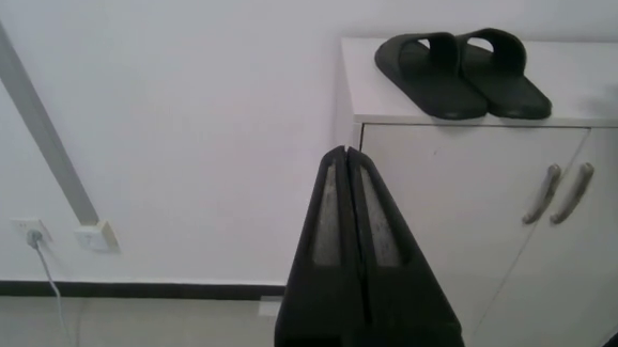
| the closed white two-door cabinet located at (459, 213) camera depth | 0.366 meters |
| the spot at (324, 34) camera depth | 0.492 meters |
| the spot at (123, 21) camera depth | 0.479 meters |
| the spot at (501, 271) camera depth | 0.433 meters |
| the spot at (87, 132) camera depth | 0.578 meters |
